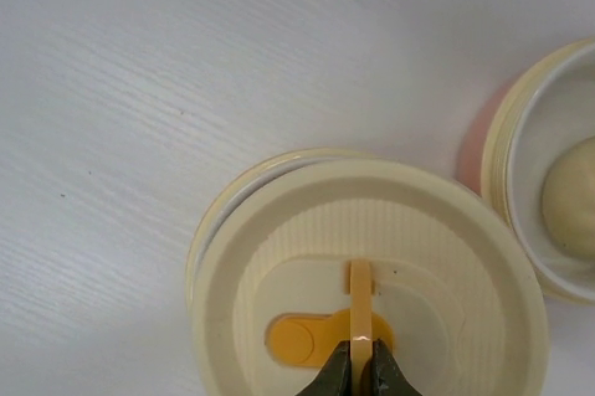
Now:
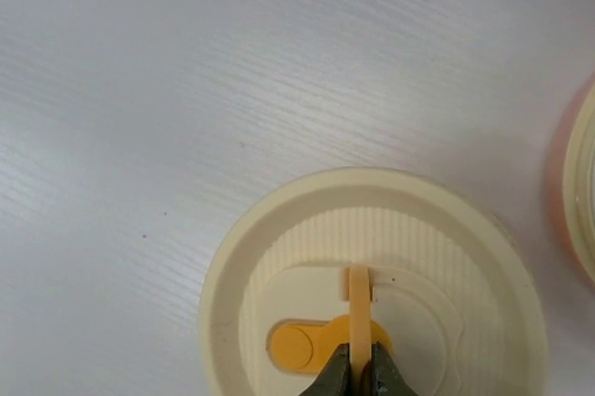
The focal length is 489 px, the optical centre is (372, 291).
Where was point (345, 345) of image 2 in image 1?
moved
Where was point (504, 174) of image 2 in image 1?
[424, 165]
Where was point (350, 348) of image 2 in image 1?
moved
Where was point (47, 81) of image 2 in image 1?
out of view
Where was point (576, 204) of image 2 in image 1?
[491, 188]
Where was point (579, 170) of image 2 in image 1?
[495, 161]
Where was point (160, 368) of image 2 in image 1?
[70, 339]
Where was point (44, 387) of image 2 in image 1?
out of view
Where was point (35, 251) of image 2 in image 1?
out of view
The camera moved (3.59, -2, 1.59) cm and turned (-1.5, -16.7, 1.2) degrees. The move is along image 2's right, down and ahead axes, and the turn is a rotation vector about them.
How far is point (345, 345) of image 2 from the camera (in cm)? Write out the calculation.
Same point in image 1: it moved, so can't triangulate
Estimated depth ≈ 14.5 cm
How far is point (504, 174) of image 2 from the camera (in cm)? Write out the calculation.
Same point in image 1: (424, 165)
Lens distortion: small
Corrected for the turn = (424, 165) rotated by (1.5, 16.7, -1.2) degrees = (575, 138)
Shift in x = 575 − 504 = 71 px
Pixels from centre = 575 − 372 = 203 px
Depth = (focal length × move right − pixels from centre × move ahead) / shift = (489 × 3.59 − 203 × 1.59) / 71 = (1755.51 − 322.77) / 71 = 1432.74 / 71 = 20.2 cm
